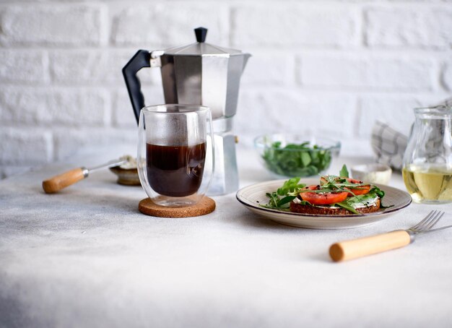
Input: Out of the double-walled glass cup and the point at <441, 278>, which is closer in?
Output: The nearer to the camera, of the double-walled glass cup and the point at <441, 278>, is the point at <441, 278>.
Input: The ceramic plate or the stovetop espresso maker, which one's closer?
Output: Of the stovetop espresso maker and the ceramic plate, the lower depth value goes to the ceramic plate.
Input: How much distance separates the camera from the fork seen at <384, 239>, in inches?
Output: Seen from the camera, the fork seen at <384, 239> lies at a depth of 36.5 inches.
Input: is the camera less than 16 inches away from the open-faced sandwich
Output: no
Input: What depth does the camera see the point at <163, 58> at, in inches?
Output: The z-distance from the camera to the point at <163, 58> is 45.7 inches.
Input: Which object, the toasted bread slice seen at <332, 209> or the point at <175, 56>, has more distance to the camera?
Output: Of the toasted bread slice seen at <332, 209> and the point at <175, 56>, the one with the larger depth is the point at <175, 56>.
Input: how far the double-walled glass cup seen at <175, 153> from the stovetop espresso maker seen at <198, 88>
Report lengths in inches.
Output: As the crow flies, the double-walled glass cup seen at <175, 153> to the stovetop espresso maker seen at <198, 88> is 5.4 inches.
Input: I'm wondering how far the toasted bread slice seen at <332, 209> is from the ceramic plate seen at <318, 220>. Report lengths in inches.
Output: A straight line from the ceramic plate seen at <318, 220> to the toasted bread slice seen at <332, 209> would be 1.0 inches long.
